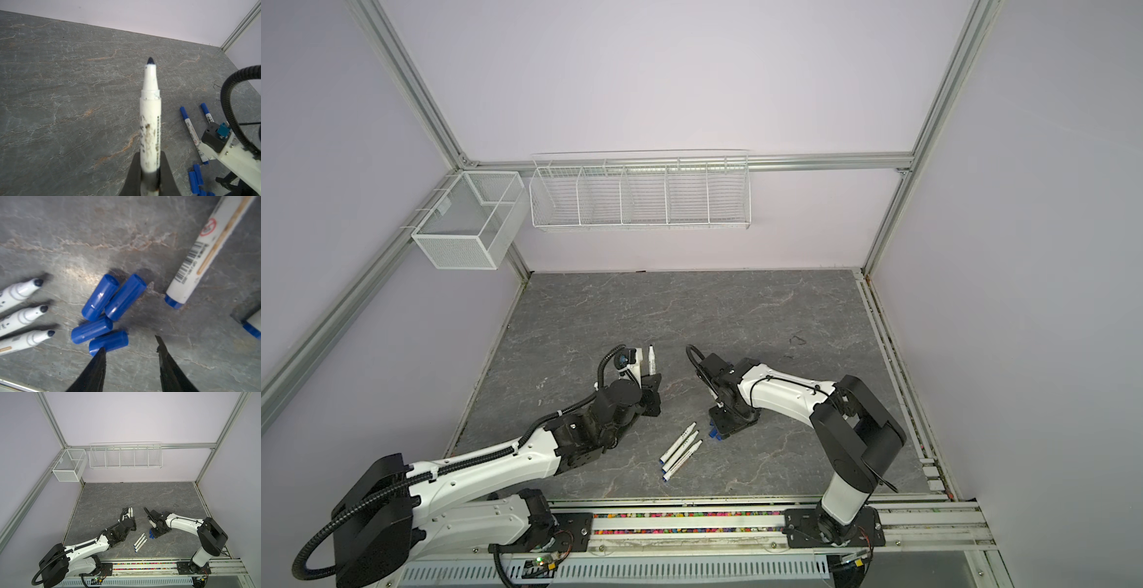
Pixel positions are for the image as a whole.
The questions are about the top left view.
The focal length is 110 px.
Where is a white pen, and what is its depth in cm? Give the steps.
Pixel: (150, 118)
Edge pixels: (140, 126), (161, 126)
Apparent span = 161 - 140 = 21 px
Physical span ≈ 1.2 cm
Distance from the camera = focal length * physical span / apparent span = 110 * 1.2 / 21 = 6.3 cm
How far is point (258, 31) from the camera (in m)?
0.551
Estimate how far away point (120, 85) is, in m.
0.313
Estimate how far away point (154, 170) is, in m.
0.066
